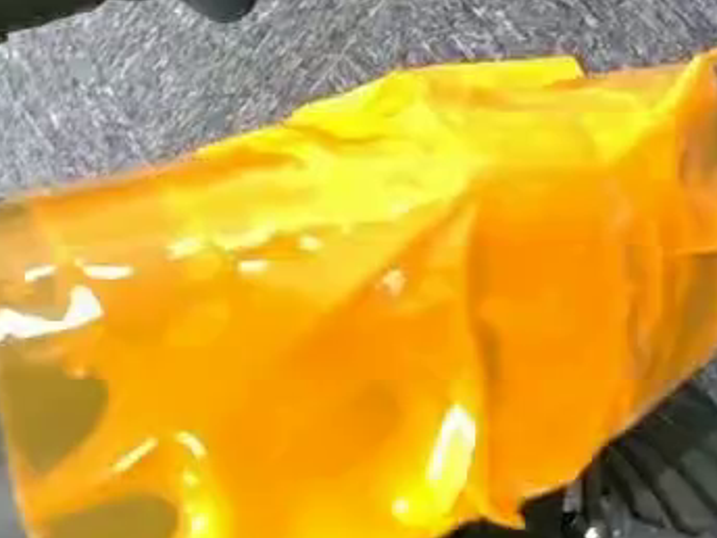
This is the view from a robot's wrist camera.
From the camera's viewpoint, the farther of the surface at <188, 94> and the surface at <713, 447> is the surface at <188, 94>.
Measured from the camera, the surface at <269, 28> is 73.6 centimeters away.
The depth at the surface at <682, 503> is 55.8 centimeters.
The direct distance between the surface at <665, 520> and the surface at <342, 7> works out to 43.6 centimeters.
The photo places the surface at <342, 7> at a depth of 69.5 centimeters.
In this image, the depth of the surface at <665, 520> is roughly 56.6 centimeters.
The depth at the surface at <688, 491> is 55.4 centimeters.
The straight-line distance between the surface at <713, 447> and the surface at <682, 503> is 4.1 centimeters.
